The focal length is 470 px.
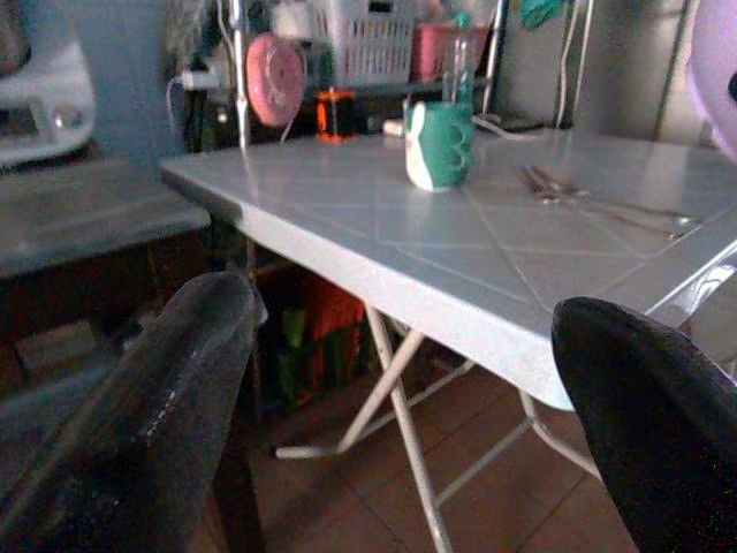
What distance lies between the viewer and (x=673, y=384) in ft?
0.216

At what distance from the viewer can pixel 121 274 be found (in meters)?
0.491

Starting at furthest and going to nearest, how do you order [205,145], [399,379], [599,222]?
[205,145] → [399,379] → [599,222]

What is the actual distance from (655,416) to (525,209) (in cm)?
45.9

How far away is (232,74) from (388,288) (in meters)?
0.670

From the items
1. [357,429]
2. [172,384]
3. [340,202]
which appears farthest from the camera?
[357,429]

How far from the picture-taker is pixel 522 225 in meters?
0.458

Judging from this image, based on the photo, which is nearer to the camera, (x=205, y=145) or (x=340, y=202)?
(x=340, y=202)

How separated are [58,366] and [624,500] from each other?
112.9 cm

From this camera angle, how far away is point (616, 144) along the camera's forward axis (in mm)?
818

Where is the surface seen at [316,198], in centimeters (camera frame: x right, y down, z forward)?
(-6.8, -9.3, 55.8)

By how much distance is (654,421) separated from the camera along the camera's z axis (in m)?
0.068

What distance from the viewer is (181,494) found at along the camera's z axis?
0.067 m

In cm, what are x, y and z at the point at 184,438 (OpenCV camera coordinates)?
(-2.7, 2.3, 6.6)

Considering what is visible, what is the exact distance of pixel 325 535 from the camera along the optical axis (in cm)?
91.5

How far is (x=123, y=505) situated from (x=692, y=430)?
72 millimetres

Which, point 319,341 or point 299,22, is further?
point 319,341

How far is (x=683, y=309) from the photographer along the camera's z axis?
1.136 feet

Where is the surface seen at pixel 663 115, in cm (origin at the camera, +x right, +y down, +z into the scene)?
(65.7, -36.2, 104.6)

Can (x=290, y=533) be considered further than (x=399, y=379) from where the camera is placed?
Yes

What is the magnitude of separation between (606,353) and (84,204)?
617 millimetres

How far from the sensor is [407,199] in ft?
1.773

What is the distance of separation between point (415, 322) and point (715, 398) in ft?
0.946
